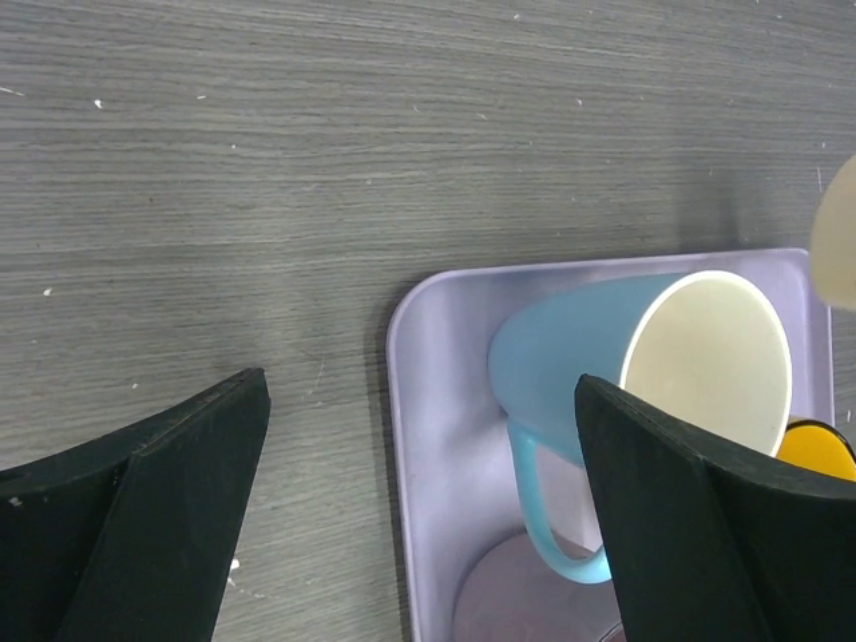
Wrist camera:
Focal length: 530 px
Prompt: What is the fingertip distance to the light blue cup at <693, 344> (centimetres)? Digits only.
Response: 12.3

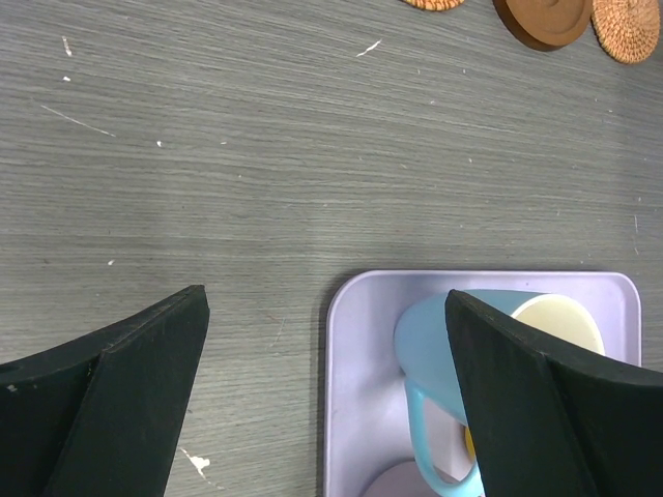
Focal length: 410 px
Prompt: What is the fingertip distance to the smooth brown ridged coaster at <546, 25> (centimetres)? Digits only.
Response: 33.5

